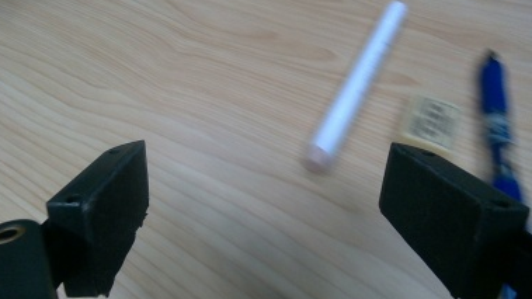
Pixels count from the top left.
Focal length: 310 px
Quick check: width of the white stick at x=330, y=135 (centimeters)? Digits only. 1.3
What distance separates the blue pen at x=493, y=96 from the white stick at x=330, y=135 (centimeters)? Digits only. 9.8
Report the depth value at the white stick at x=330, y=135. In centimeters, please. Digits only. 14.7
